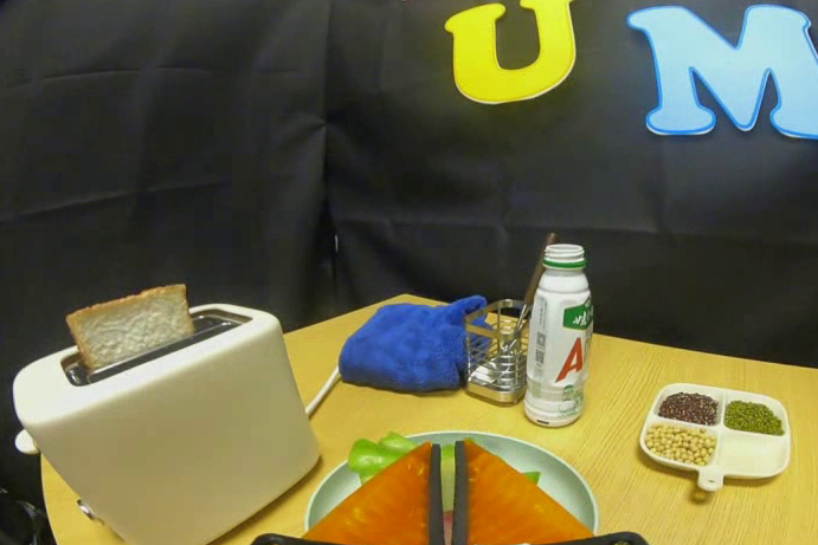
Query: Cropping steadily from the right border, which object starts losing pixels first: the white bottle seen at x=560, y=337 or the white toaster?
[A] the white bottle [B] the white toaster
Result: [A] the white bottle
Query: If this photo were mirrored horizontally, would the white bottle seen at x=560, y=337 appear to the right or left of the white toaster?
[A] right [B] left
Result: [B] left
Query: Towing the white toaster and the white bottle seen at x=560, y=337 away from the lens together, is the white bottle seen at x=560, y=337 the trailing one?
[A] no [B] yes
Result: [A] no
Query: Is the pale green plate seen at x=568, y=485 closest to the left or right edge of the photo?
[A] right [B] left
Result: [A] right
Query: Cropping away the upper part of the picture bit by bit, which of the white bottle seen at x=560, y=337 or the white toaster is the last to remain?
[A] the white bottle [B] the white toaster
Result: [B] the white toaster
